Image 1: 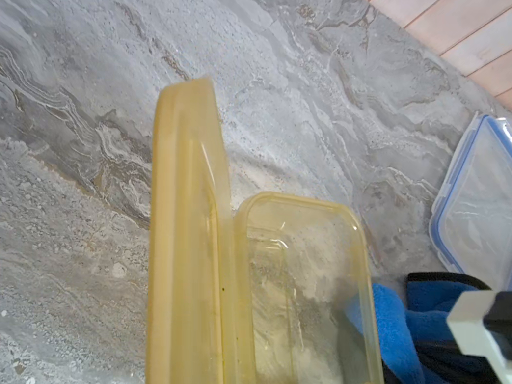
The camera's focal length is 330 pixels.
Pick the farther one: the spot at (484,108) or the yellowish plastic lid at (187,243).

spot at (484,108)

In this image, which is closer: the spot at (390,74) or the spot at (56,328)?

spot at (56,328)

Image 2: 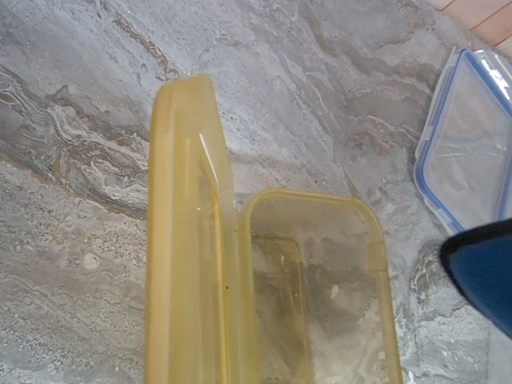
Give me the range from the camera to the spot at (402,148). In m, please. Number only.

0.423

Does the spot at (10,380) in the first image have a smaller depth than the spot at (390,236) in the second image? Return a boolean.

true

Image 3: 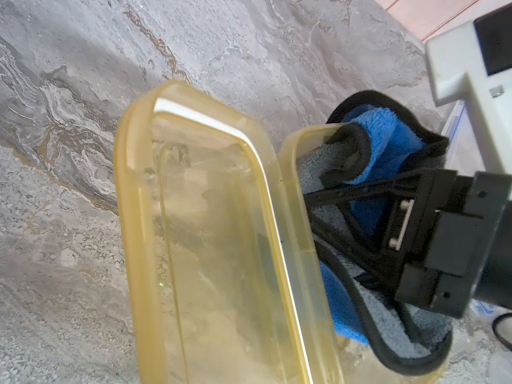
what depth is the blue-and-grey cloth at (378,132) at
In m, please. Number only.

0.223

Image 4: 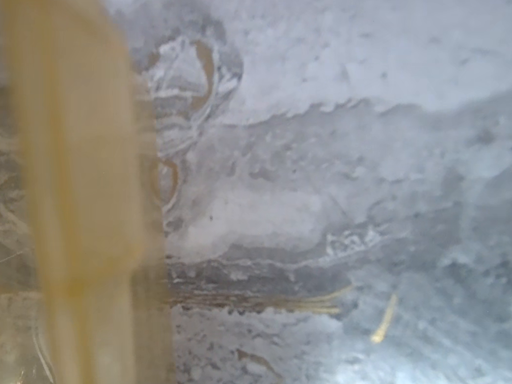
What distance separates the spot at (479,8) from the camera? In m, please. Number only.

0.088

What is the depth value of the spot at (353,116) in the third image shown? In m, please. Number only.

0.243

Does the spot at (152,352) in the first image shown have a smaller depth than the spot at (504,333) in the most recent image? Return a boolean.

true

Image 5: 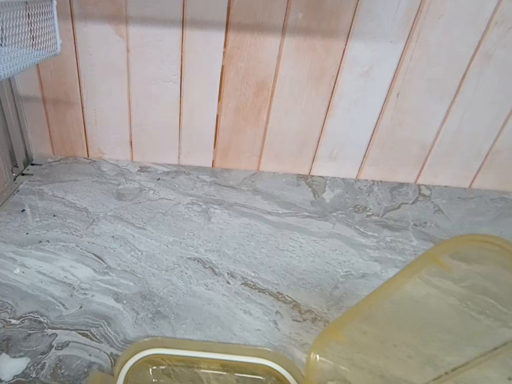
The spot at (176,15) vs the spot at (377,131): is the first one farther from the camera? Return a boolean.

false

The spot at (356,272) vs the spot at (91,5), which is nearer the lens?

spot at (356,272)

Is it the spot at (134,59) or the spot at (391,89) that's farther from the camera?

spot at (391,89)

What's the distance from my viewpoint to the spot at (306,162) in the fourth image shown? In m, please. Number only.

0.087

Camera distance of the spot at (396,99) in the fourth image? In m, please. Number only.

0.088

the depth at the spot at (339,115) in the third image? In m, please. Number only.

0.255

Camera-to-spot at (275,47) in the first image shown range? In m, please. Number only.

0.363

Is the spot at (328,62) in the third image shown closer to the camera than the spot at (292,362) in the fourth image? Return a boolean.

false

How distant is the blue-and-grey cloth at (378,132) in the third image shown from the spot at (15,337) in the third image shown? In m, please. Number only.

0.229

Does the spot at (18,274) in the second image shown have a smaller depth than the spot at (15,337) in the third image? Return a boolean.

false

